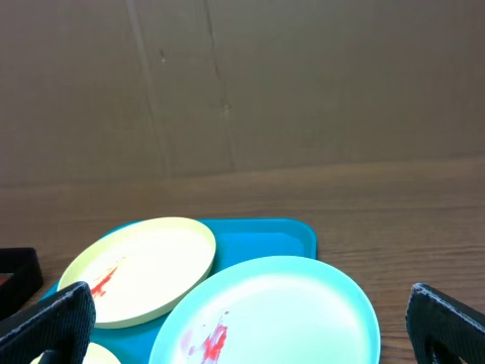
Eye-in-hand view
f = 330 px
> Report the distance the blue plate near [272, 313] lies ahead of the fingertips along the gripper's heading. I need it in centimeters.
about 15.4 centimeters
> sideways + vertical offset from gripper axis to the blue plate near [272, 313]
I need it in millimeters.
21 millimeters to the right / 168 millimeters down
